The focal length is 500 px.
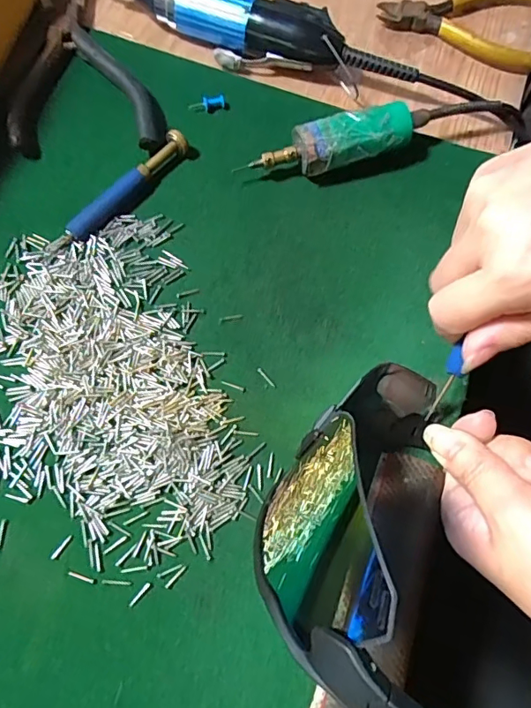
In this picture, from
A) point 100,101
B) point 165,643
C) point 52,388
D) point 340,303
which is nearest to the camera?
point 165,643

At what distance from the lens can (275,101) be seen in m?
0.323

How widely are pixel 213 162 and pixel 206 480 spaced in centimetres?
18.8

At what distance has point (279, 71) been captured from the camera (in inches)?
12.91

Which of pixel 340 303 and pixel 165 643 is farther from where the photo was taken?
pixel 340 303

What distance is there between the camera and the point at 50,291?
0.267 metres

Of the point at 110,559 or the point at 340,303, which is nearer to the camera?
the point at 110,559

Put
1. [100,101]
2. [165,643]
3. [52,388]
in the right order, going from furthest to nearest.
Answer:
1. [100,101]
2. [52,388]
3. [165,643]

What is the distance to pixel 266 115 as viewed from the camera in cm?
31.9

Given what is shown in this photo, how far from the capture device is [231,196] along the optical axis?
298 mm

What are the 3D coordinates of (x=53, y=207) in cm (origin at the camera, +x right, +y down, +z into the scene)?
(-12.2, -8.4, 28.9)

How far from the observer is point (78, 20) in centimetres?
33.6

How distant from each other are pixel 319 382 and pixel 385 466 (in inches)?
2.02

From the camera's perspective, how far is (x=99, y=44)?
0.326 metres

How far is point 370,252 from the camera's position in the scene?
0.934ft

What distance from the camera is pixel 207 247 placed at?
11.14 inches

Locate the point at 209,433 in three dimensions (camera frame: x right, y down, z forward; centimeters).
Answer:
(-2.7, 3.9, 24.4)

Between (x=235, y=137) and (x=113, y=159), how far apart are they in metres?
0.075

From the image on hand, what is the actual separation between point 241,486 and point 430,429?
94 mm

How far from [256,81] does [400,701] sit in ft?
1.113

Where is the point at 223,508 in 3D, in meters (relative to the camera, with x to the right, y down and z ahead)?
(-0.019, 0.072, 0.233)

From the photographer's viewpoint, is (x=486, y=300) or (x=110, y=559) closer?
(x=486, y=300)

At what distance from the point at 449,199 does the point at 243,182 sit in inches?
4.86
